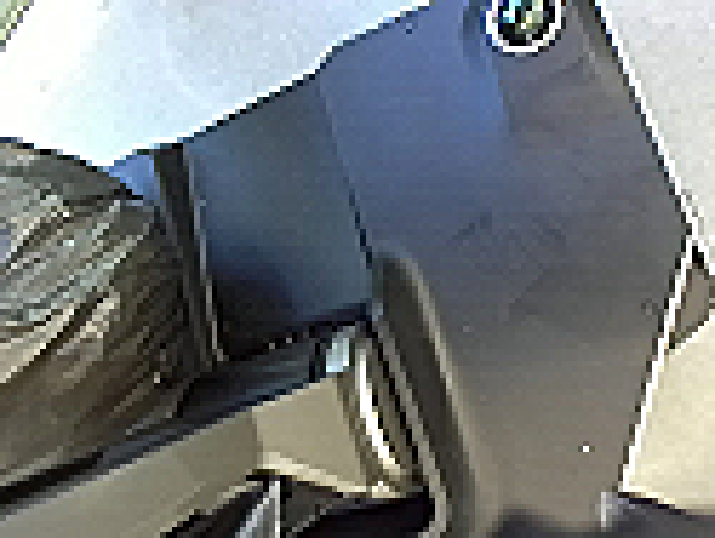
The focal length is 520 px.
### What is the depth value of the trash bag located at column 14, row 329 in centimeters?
31.4

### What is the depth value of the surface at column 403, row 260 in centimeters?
40.5

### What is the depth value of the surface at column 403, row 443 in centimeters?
36.2

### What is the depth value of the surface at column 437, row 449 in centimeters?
37.4

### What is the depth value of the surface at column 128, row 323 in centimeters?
38.4

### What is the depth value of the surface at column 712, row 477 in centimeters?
59.9

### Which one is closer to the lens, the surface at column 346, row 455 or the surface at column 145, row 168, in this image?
surface at column 346, row 455

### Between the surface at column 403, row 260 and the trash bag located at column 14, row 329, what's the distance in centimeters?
26.1

